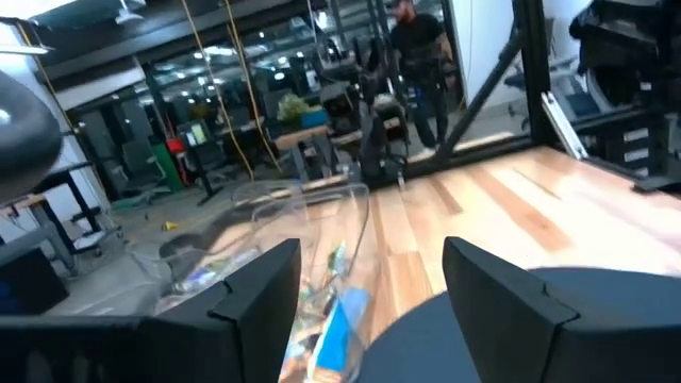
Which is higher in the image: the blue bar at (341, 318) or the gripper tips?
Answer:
the gripper tips
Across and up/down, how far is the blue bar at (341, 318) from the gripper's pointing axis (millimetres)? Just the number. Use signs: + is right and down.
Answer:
-13, 184
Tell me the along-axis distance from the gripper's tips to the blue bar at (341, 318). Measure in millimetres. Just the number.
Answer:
191
